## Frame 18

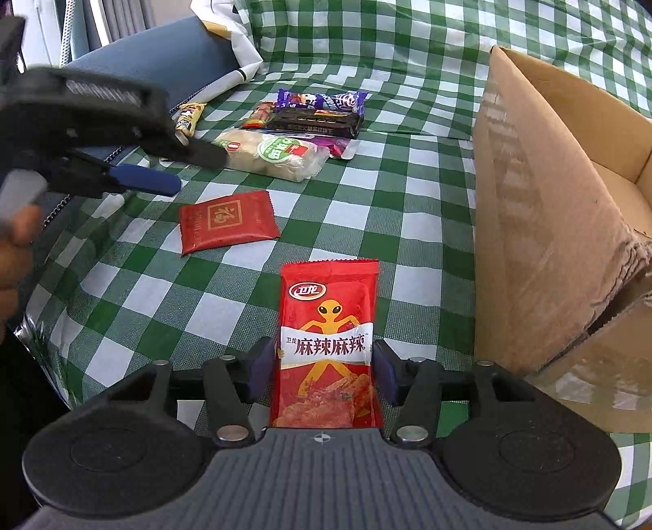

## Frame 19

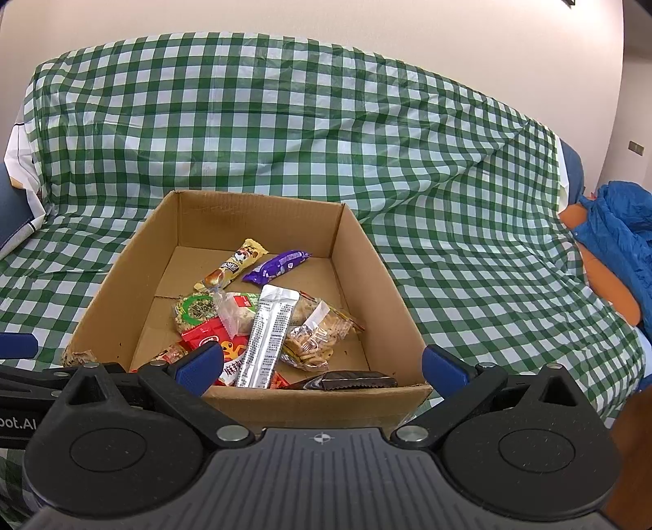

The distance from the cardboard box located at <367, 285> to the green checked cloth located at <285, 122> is 45.4 centimeters.
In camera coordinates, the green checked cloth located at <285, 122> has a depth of 62.1 centimeters.
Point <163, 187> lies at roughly 59.0 centimeters from the camera.
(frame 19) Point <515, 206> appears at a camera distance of 83.7 centimeters.
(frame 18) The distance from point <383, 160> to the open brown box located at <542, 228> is 22.0 centimeters.
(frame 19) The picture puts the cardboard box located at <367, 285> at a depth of 36.7 centimeters.
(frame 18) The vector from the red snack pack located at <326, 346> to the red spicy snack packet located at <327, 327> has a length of 0.9 centimeters.
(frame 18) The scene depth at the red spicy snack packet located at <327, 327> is 12.9 centimeters.
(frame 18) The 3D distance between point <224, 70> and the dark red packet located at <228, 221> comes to 39.7 centimeters.
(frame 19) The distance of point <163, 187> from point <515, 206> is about 101.3 centimeters.
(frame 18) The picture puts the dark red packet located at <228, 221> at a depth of 22.9 centimeters.
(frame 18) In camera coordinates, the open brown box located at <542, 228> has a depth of 10.3 centimeters.
